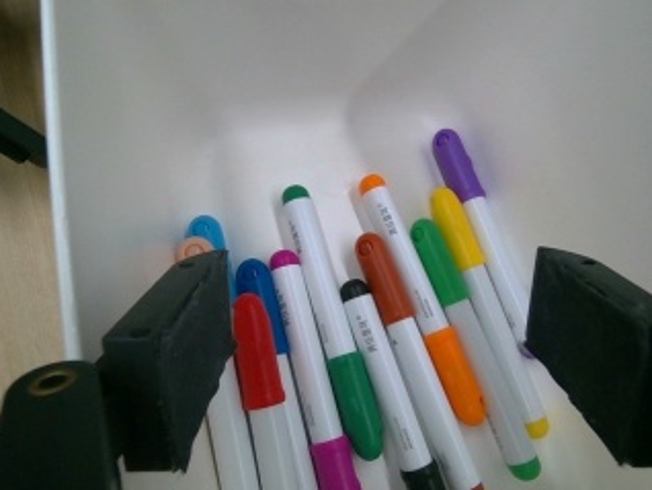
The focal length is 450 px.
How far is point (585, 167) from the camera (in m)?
0.187
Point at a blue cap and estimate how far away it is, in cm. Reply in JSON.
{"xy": [253, 271], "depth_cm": 21.0}
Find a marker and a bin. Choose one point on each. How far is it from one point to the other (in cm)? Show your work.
Marker: pixel (456, 372), depth ~ 20.7 cm
Bin: pixel (331, 74), depth ~ 21.0 cm
Offset in the image plane ~ 15.1 cm
Depth offset = 21.0 - 20.7 = 0.3 cm
Distance = sqrt(offset in the image plane**2 + depth offset**2) = sqrt(15.1**2 + 0.3**2) = 15.1 cm
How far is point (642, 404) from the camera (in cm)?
6.8
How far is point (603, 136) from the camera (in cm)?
17.4
